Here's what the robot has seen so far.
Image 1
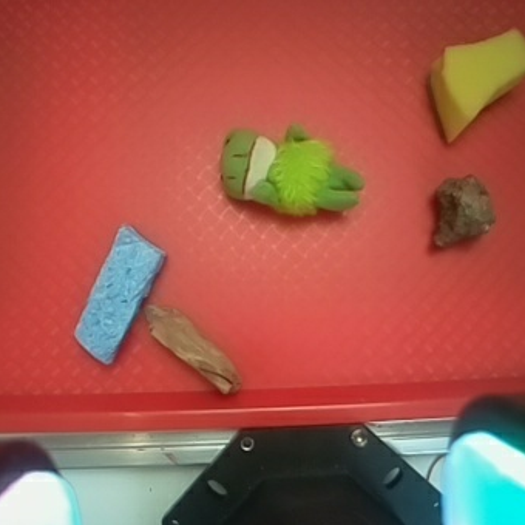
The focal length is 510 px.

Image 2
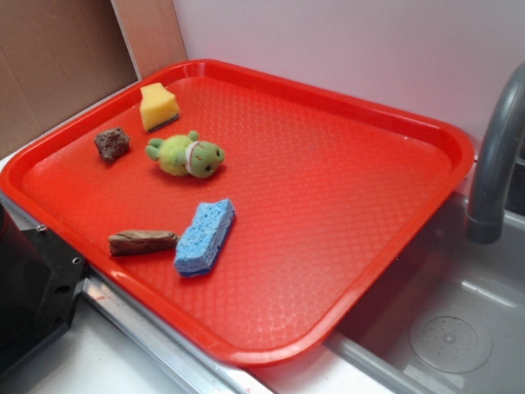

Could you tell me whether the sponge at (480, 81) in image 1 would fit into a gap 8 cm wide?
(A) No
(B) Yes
(B)

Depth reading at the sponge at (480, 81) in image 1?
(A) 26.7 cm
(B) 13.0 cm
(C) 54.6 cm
(A)

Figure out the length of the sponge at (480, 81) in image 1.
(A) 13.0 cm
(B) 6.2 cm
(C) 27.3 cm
(B)

